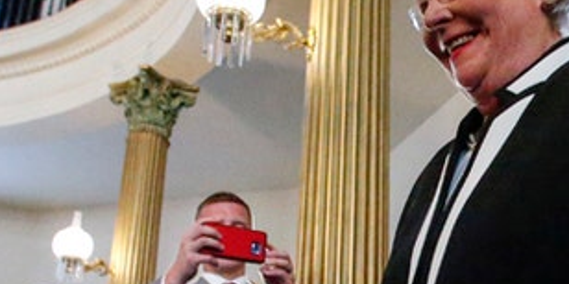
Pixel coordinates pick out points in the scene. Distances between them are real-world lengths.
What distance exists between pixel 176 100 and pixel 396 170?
2.32 meters

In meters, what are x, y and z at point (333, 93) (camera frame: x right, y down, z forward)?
(0.17, -0.17, 2.63)

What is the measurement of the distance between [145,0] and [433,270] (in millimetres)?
6058

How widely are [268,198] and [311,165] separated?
659 centimetres

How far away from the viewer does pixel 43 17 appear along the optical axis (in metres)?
8.06

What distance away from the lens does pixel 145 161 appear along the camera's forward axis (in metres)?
6.15

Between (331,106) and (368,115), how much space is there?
0.43 feet

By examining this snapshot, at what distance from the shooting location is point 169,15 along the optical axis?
248 inches

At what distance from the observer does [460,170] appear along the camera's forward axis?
3.82ft

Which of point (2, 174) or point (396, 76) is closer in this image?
point (396, 76)

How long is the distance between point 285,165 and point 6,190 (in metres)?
3.95

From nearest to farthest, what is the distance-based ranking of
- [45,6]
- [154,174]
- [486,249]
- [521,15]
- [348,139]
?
[486,249], [521,15], [348,139], [154,174], [45,6]

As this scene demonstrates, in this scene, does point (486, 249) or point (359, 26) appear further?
point (359, 26)

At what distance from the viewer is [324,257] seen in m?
2.40

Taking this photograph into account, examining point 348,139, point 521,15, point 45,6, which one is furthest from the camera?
point 45,6

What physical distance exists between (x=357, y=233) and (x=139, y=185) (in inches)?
153

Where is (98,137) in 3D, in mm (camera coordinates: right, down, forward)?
(-1937, -45, 7914)

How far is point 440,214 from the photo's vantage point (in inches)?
41.8

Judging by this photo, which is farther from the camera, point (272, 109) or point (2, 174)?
point (2, 174)

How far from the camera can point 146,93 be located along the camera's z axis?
6.43 metres

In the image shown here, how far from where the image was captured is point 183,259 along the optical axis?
6.44 feet

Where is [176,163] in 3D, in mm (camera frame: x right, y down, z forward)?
(-1212, 241, 8496)

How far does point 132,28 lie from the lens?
6.90 metres
